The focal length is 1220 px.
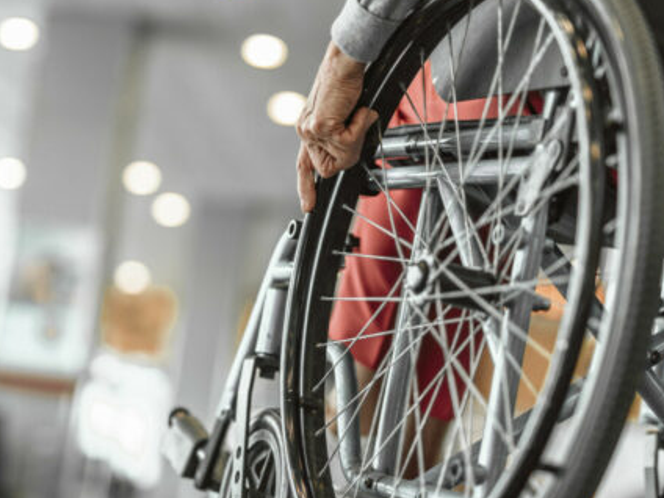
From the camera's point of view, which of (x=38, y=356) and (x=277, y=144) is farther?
(x=277, y=144)

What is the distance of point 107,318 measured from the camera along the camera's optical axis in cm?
1570

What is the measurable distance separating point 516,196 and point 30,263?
6.19 m

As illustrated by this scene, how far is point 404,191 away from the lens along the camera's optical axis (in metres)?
1.27

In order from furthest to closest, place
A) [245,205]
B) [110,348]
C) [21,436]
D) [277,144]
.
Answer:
1. [110,348]
2. [245,205]
3. [277,144]
4. [21,436]

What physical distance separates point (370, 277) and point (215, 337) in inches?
437

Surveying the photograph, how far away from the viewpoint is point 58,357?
22.5ft

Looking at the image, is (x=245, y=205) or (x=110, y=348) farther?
(x=110, y=348)

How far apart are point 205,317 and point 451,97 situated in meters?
11.3

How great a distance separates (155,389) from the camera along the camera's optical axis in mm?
21115

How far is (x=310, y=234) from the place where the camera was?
1.21 metres

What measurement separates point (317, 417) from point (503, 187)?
353mm

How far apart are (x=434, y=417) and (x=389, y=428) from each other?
14.7 inches

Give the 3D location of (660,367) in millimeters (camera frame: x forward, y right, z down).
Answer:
(1288, 346, 125)

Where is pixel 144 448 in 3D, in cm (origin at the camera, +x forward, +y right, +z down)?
(2072, -317, 338)

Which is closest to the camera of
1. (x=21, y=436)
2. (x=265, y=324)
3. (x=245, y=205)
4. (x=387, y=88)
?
(x=387, y=88)

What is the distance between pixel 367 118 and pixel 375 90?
28mm

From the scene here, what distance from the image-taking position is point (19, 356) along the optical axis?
681 cm

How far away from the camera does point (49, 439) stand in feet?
22.0

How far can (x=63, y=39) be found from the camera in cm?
720

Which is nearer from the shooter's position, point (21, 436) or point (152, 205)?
point (21, 436)

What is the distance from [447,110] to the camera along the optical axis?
1.07 m

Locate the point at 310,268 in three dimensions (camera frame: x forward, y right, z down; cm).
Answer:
(121, -2, 2)
